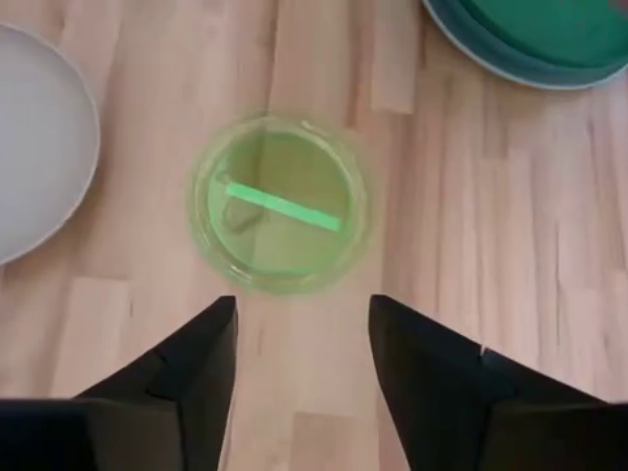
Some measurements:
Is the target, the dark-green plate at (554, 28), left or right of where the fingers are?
Easy: right.
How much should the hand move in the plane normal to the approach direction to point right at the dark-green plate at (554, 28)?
Move 23.4 centimeters to the right and 9.8 centimeters up.
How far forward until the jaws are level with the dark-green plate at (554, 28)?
30.8 centimeters ahead.
